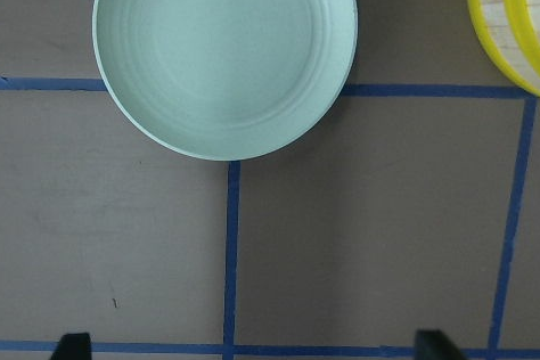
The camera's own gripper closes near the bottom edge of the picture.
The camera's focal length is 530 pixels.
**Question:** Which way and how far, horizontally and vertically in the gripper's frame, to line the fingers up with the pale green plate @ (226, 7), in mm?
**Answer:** right: 2, up: 145

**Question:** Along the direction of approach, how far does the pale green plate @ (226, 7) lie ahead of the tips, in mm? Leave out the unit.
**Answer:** 270

